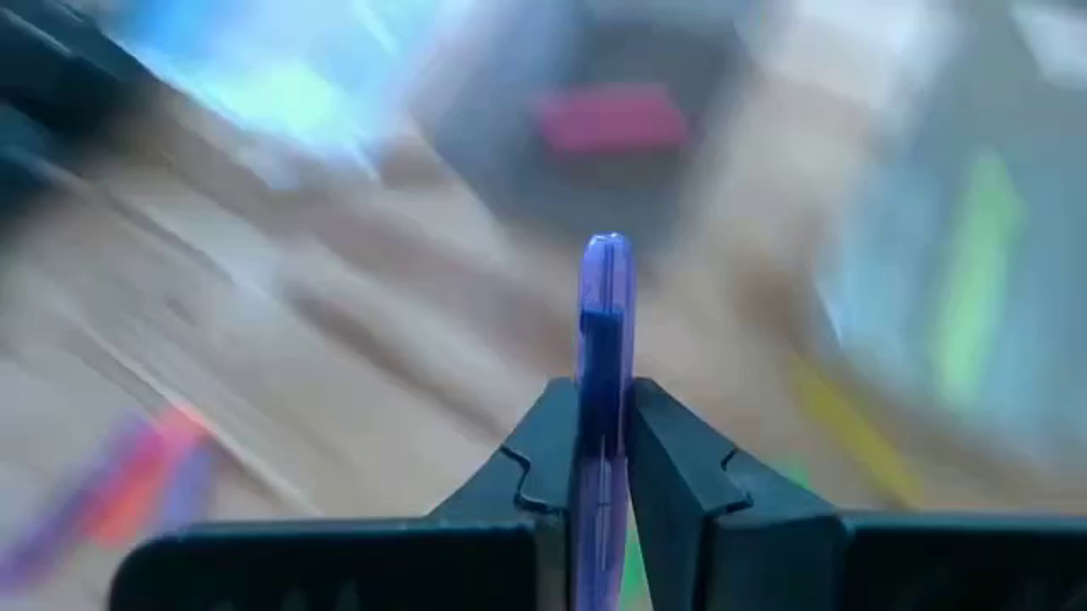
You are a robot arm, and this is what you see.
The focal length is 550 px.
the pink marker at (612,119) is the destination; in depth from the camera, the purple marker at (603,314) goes farther
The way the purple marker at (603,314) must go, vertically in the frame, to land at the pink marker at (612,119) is up.
